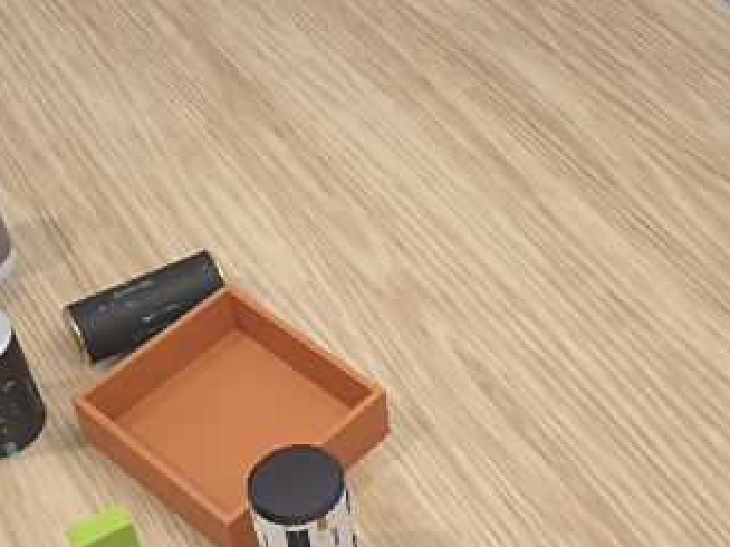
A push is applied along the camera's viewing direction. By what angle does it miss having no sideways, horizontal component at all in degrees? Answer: 45
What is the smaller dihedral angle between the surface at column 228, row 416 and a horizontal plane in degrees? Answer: 0
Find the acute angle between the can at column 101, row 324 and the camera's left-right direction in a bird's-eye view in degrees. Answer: 27
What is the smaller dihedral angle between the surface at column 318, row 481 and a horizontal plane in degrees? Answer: 0
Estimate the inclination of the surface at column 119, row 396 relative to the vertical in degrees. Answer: 0
